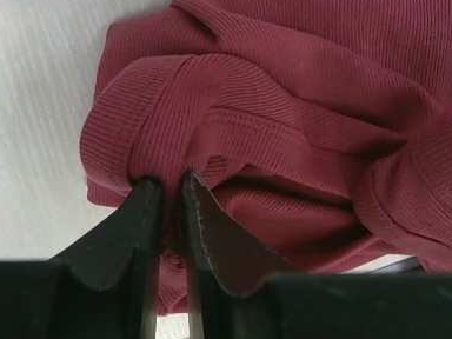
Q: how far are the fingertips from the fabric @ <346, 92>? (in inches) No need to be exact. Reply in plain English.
Measured from the fingertips, the fabric @ <346, 92> is 4 in away.
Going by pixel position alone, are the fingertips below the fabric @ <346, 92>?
Yes.
